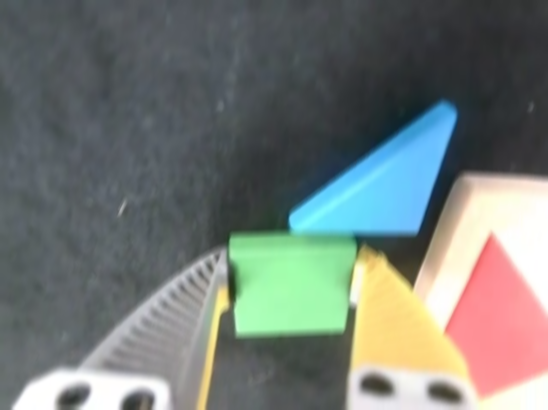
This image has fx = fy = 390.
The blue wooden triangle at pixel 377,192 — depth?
4.1 inches

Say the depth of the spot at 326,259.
4.5 inches

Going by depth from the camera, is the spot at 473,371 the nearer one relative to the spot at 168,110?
no

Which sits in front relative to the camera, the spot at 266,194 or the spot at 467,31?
the spot at 467,31

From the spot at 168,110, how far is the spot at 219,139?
0.5 inches

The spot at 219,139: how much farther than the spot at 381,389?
0.8 inches

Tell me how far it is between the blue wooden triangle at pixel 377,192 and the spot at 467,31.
1.7 inches

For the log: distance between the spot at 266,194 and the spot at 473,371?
4.1 inches

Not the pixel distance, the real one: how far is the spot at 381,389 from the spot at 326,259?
1.7 inches

